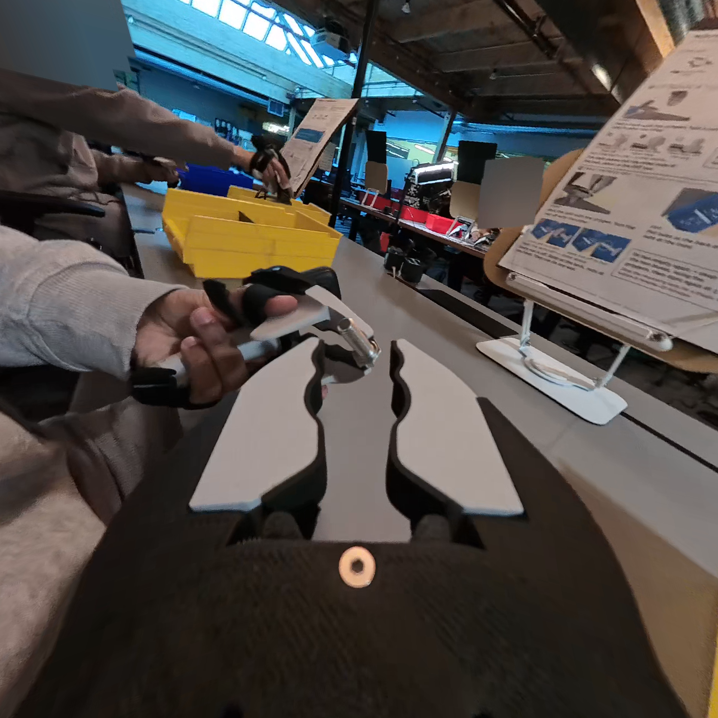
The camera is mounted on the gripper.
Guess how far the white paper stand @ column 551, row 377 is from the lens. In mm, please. 509 mm
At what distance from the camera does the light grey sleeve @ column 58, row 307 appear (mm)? 204 mm
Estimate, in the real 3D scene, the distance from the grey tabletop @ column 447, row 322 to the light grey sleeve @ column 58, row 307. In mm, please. 589 mm
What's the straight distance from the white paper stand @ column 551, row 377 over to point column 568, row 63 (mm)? 7160 mm
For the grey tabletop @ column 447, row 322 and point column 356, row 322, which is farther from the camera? the grey tabletop @ column 447, row 322
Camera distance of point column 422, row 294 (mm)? 789 mm
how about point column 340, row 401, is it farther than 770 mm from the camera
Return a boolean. false
